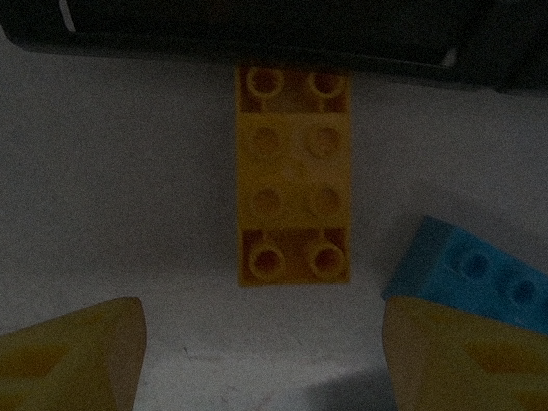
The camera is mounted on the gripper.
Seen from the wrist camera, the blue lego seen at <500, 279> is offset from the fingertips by 6.9 cm right.
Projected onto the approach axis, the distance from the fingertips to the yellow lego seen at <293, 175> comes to 3.1 cm.
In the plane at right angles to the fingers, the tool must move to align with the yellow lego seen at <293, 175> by 0.8 cm right and 2.1 cm up.
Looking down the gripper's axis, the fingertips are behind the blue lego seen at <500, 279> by 2.2 cm.
